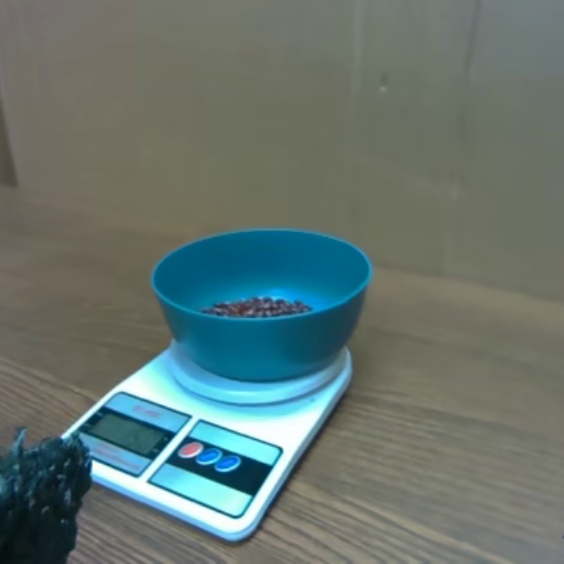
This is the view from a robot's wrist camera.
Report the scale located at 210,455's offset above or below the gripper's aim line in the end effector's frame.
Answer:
The gripper should go 16.9 cm down.
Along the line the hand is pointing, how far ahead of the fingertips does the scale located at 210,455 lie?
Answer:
18.0 cm or so.
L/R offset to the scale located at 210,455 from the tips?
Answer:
From here, 8.4 cm to the left.
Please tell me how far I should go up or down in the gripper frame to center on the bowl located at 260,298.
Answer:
Shift 13.8 cm down.
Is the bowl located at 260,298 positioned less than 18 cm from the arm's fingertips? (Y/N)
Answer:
N
